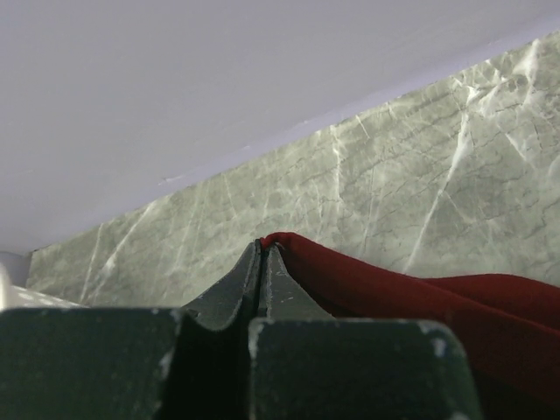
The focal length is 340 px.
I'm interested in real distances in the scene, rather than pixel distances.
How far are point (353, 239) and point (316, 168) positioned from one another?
0.169 feet

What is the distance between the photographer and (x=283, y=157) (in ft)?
0.73

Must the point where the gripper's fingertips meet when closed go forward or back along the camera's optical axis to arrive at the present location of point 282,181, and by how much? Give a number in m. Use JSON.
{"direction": "forward", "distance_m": 0.068}

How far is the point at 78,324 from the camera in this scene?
0.03m

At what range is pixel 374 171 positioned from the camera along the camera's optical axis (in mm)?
187

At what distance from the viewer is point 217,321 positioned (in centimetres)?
6.9

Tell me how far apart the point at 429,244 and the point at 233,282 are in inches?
4.09

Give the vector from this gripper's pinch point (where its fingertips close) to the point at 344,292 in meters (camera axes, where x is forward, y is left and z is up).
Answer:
(0.018, -0.038, -0.022)

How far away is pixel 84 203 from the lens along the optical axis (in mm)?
299

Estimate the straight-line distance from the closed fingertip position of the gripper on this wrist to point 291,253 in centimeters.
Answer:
2.3

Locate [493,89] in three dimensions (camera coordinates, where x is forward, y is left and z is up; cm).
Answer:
(16.8, -10.7, 6.1)

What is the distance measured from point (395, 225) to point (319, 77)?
0.300ft

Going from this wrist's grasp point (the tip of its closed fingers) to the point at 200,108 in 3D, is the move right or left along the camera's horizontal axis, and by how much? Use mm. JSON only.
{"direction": "left", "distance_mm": 42}

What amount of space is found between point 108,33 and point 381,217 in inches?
6.32

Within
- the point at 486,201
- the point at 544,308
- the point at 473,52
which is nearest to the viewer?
the point at 544,308

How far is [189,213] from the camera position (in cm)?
25.3

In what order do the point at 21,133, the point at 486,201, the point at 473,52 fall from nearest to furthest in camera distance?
the point at 486,201 < the point at 473,52 < the point at 21,133

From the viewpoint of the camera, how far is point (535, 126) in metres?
0.15

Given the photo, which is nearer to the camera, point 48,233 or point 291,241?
point 291,241

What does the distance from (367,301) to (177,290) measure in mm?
133

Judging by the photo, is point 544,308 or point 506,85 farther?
point 506,85

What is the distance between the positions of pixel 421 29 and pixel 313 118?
76mm

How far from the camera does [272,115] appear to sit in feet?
0.71

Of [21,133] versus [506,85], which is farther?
[21,133]

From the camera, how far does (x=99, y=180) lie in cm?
27.1

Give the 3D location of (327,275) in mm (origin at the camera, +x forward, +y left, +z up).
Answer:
(169, -24, -31)

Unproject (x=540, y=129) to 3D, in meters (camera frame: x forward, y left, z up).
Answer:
(0.152, -0.117, 0.037)
